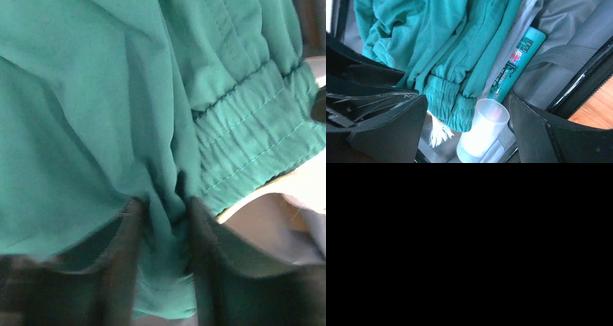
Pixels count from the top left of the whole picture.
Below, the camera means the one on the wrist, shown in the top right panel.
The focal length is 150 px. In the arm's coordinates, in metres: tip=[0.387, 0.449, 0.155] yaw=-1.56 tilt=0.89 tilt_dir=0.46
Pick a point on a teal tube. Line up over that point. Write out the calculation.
Teal tube: at (515, 64)
Spot straight below the gripper: (471, 94)
Error right in the image: about 0.038 m
Error up in the image: about 0.034 m
Image right, in the arm's axes = (cos(yaw), sin(yaw)) = (cos(-1.56), sin(-1.56)) = (0.011, -1.000)
Image up, in the arm's axes = (-sin(yaw), cos(yaw)) = (1.000, 0.011)
Move = error right * image right + error up * image up = 0.038 * (0.011, -1.000) + 0.034 * (1.000, 0.011) = (0.034, -0.038) m
New position = tip + move = (0.387, 0.449) + (0.034, -0.038) = (0.421, 0.411) m
Length of the move = sqrt(0.034^2 + (-0.038)^2) = 0.051 m
Lined up before the move (within 0.02 m)? 0.051 >= 0.02, so no
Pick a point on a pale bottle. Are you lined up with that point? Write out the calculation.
Pale bottle: at (481, 129)
Spot straight below the gripper: (471, 94)
Error right in the image: about 0.008 m
Error up in the image: about -0.046 m
Image right, in the arm's axes = (cos(yaw), sin(yaw)) = (cos(-1.56), sin(-1.56)) = (0.011, -1.000)
Image up, in the arm's axes = (-sin(yaw), cos(yaw)) = (1.000, 0.011)
Move = error right * image right + error up * image up = 0.008 * (0.011, -1.000) + (-0.046) * (1.000, 0.011) = (-0.046, -0.009) m
New position = tip + move = (0.387, 0.449) + (-0.046, -0.009) = (0.341, 0.440) m
Length of the move = sqrt((-0.046)^2 + (-0.009)^2) = 0.047 m
Lined up (within 0.02 m)? 0.047 >= 0.02, so no
